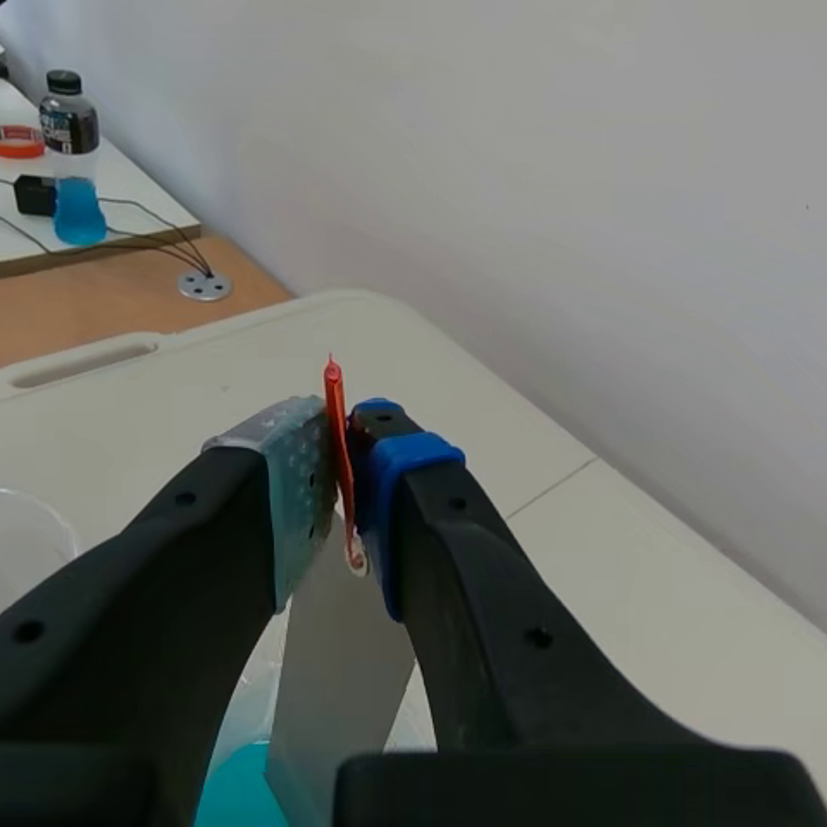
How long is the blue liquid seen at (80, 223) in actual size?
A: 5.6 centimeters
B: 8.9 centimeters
B

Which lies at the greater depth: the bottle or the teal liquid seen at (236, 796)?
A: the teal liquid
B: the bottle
B

